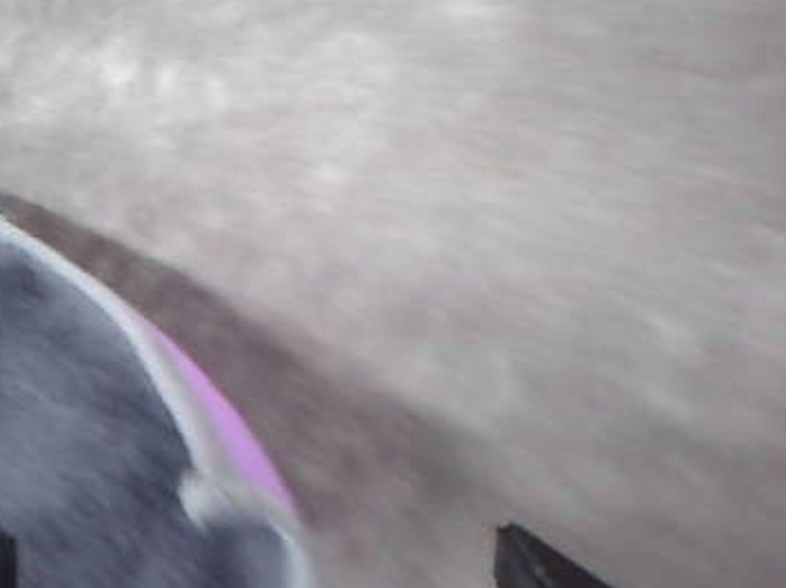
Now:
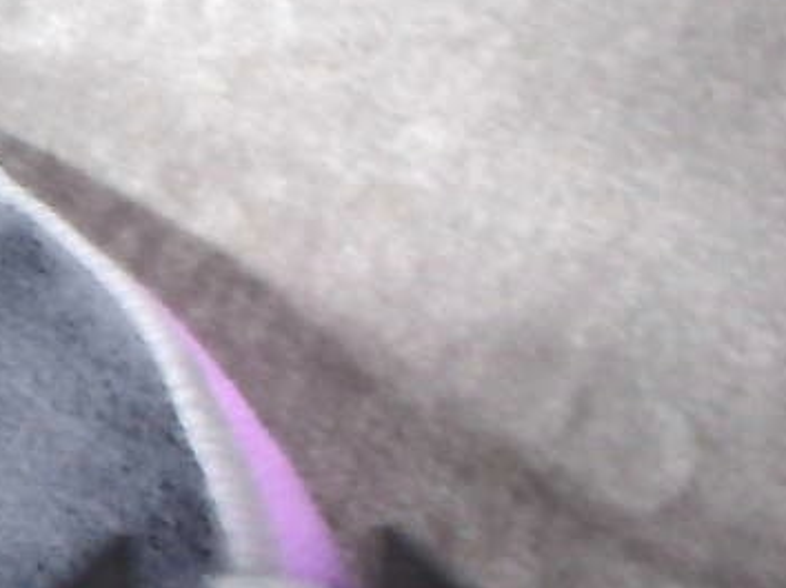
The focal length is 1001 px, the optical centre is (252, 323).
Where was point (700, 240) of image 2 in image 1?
[515, 238]
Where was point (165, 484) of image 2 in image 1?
[141, 450]
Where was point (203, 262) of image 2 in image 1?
[162, 280]
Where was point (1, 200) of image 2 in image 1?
[2, 241]
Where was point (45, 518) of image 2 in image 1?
[47, 486]
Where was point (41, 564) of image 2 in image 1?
[45, 522]
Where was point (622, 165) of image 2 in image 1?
[462, 189]
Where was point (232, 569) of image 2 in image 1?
[192, 470]
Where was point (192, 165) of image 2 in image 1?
[151, 207]
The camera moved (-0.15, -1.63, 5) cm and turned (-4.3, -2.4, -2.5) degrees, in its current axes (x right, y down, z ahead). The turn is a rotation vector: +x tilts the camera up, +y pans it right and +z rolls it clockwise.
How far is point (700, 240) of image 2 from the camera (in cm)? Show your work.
Match in image 1: (515, 238)
Lens distortion: small
Corrected for the turn = (515, 238) rotated by (4.3, 2.4, 2.5) degrees = (568, 173)
Parallax in x = 568 − 700 = -132 px
Pixels from centre = 568 − 252 = 316 px
Depth = (focal length × move right − pixels from centre × move ahead) / parallax = (1001 × (-0.15) − 316 × 5) / (-132) = (-150.15 − 1580) / (-132) = -1730.15 / (-132) = 13.1 cm
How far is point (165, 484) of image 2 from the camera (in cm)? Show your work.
Match in image 1: (141, 450)
Lens distortion: small
Corrected for the turn = (141, 450) rotated by (4.3, 2.4, 2.5) degrees = (180, 370)
Parallax in y = 370 − 484 = -114 px
Pixels from centre = 370 − 323 = 47 px
Depth = (focal length × move down − pixels from centre × move ahead) / parallax = (1001 × (-1.63) − 47 × 5) / (-114) = (-1631.63 − 235) / (-114) = -1866.63 / (-114) = 16.4 cm
